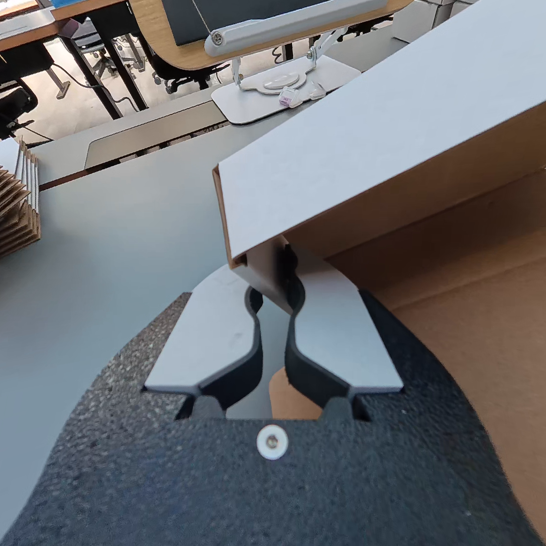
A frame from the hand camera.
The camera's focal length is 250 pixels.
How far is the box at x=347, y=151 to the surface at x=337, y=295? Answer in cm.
Roughly 4.8 centimetres.
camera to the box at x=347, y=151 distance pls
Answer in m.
Approximately 0.079 metres.
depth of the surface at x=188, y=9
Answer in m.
About 0.264 metres from the camera.
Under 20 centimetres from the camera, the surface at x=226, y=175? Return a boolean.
True
